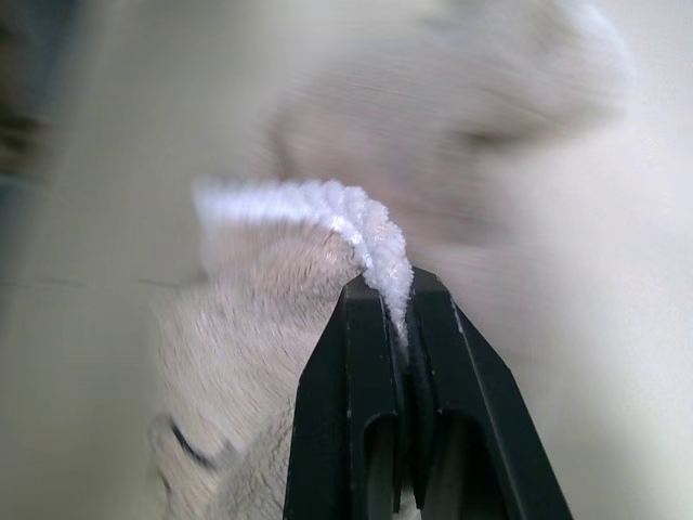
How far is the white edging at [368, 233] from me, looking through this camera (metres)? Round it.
About 0.09 m

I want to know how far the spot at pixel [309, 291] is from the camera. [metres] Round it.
About 0.10 m

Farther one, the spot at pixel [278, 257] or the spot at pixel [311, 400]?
The spot at pixel [278, 257]

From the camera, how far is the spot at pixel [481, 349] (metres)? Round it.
About 0.07 m

